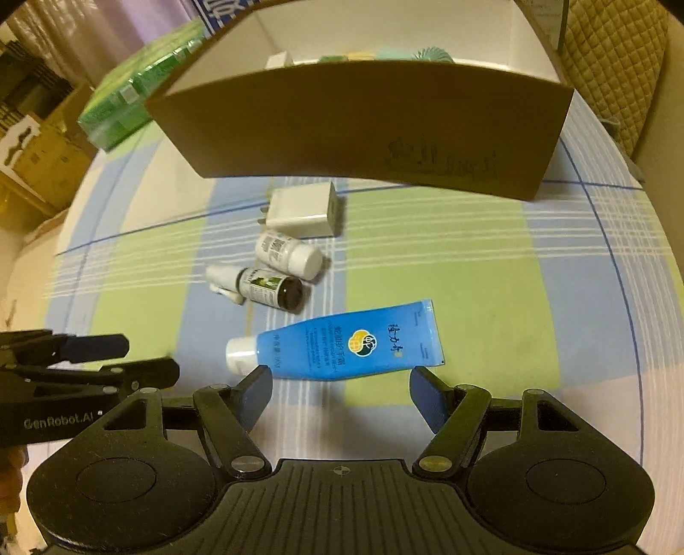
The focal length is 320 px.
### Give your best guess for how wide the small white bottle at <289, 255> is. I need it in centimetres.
2.7 centimetres

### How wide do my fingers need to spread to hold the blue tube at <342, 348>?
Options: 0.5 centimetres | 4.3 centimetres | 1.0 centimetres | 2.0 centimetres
4.3 centimetres

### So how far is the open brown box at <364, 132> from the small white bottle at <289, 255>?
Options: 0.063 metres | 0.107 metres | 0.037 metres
0.107 metres

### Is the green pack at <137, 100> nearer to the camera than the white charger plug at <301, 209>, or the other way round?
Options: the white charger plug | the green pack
the white charger plug

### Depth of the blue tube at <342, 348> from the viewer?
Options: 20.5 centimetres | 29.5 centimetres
20.5 centimetres

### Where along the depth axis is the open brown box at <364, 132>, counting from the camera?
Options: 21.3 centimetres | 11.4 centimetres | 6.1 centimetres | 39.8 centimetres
21.3 centimetres

